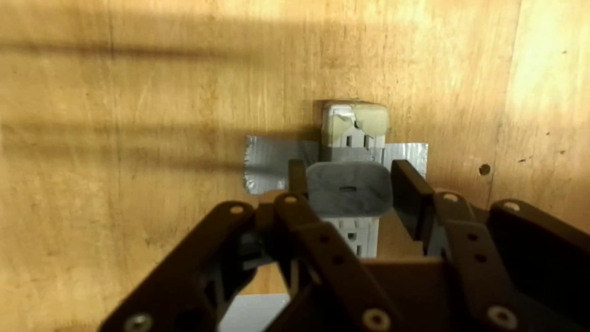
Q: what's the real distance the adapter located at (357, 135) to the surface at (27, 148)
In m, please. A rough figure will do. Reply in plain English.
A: Just about 0.24m.
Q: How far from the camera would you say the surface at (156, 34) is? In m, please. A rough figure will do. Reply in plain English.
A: About 0.24m from the camera.
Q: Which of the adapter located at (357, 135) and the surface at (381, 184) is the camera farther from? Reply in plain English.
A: Probably the adapter located at (357, 135).
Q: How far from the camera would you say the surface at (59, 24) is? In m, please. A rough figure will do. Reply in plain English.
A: 0.24m.
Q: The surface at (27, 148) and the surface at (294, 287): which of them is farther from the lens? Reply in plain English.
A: The surface at (27, 148) is further.
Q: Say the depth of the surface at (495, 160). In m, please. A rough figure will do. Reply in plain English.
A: 0.30m or so.
